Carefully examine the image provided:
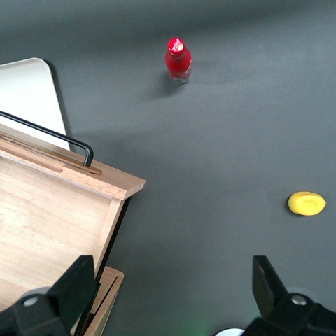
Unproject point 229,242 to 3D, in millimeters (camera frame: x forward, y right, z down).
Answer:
(679, 159, 191)

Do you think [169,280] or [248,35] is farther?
[169,280]

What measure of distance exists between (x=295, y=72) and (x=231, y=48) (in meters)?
0.166

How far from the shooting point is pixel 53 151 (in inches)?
17.28

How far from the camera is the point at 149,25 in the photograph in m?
0.637

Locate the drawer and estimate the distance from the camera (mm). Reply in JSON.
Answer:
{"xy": [30, 224], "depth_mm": 492}

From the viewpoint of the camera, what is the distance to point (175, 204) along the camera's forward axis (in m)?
0.677

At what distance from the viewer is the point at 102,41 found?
2.128 ft

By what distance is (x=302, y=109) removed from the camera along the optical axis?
632 mm

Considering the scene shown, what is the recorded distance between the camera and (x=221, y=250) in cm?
68.3

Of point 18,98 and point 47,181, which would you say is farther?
point 18,98

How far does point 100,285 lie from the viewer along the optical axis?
2.001ft

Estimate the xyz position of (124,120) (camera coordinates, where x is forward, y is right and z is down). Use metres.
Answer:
(0.663, -0.105, -0.115)

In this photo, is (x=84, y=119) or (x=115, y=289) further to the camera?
(x=84, y=119)

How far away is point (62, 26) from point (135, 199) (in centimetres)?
44.7

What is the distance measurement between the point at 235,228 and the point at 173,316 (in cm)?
29.1

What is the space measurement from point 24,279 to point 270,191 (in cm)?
55.3

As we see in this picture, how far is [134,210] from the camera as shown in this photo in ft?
2.238
